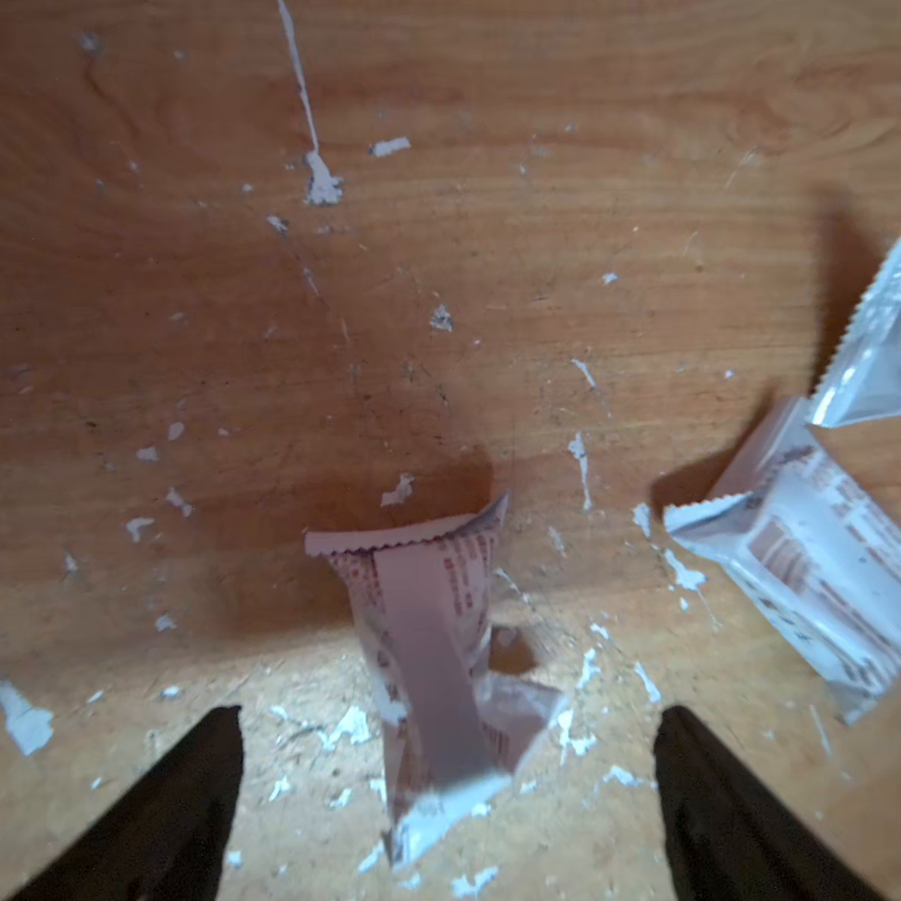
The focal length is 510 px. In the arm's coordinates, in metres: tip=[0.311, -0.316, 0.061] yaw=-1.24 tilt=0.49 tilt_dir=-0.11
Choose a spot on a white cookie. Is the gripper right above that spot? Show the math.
White cookie: at (432, 631)
Going straight down, the gripper lands at: (428, 695)
Offset right in the picture ≈ 0.002 m
Offset up in the picture ≈ 0.012 m
Picture right, in the arm's axes = (cos(yaw), sin(yaw)) = (cos(-1.24), sin(-1.24)) = (0.325, -0.946)
Picture up, in the arm's axes = (-sin(yaw), cos(yaw)) = (0.946, 0.325)
Move = offset right × picture right + offset up × picture up = 0.002 × (0.325, -0.946) + 0.012 × (0.946, 0.325) = (0.012, 0.002) m
Goal = tip + move = (0.311, -0.316) + (0.012, 0.002) = (0.323, -0.314) m
Distance to move = √(0.012² + 0.002²) = 0.012 m
Lined up (within 0.02 m)? 0.012 < 0.02, so yes
